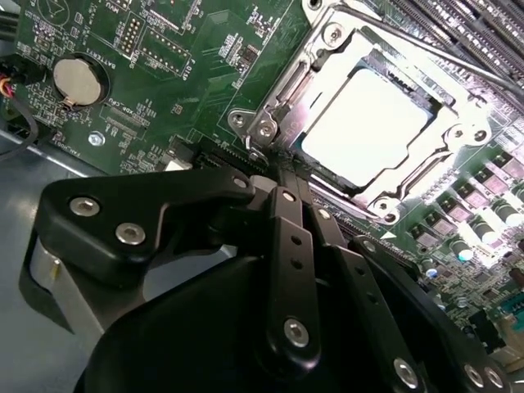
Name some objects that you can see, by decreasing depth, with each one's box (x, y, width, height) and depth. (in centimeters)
green motherboard: [16, 0, 508, 324]; 13.7 cm
black cable: [0, 97, 39, 65]; 13.2 cm

